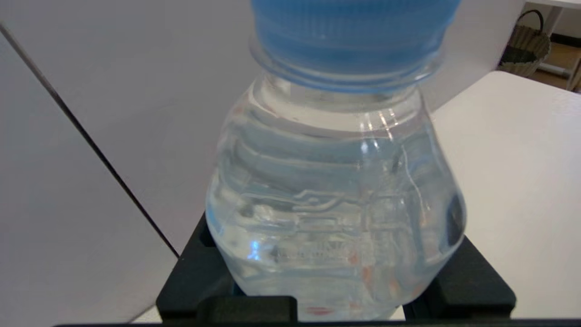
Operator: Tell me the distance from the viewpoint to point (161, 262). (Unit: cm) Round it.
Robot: About 35 centimetres.
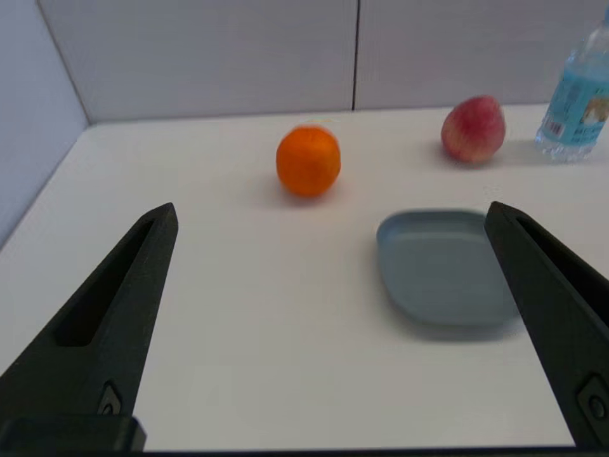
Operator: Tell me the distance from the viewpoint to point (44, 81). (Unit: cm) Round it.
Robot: About 52 centimetres.
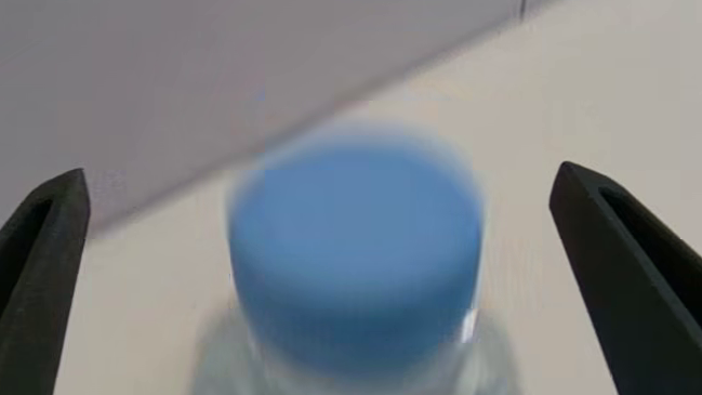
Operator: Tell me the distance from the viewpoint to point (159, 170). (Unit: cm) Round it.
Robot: About 35 centimetres.
